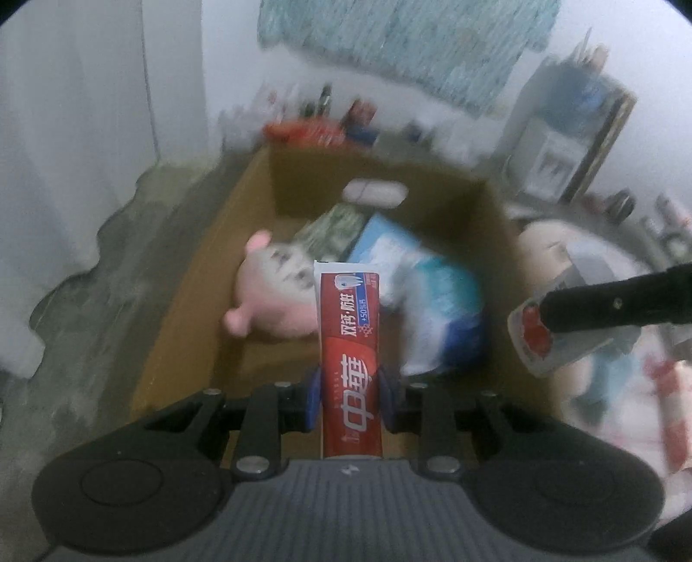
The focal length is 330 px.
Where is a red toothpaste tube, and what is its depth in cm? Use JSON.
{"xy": [349, 297], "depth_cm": 17.4}
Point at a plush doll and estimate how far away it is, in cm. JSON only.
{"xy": [275, 285], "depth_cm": 28.7}
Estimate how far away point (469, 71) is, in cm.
122.5
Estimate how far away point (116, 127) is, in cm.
84.6
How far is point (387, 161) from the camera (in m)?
0.375
